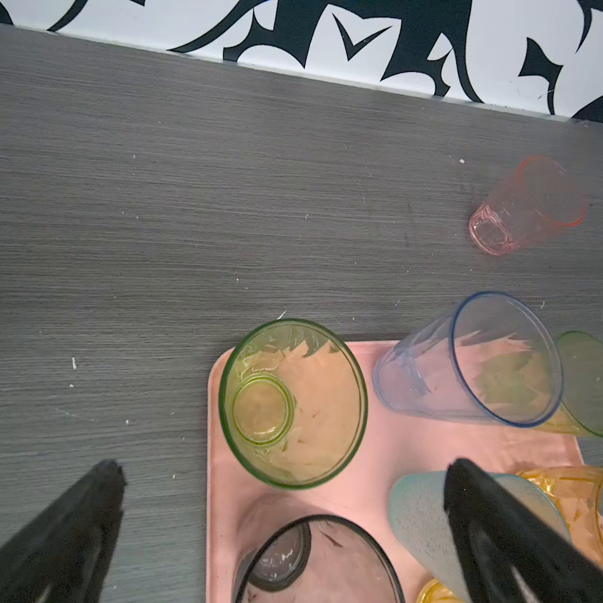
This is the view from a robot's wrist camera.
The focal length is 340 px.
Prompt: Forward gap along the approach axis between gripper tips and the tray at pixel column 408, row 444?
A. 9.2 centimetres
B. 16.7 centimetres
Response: B

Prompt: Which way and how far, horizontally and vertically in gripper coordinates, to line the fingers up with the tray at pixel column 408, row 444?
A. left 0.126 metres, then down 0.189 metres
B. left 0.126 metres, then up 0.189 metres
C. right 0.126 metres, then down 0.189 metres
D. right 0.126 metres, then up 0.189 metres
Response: C

